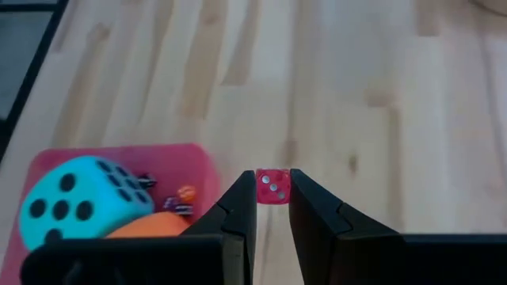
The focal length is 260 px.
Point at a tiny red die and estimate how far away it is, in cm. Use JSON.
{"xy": [273, 178], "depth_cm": 10.3}
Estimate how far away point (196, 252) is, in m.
0.033
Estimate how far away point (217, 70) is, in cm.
33.4
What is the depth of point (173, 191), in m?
0.294
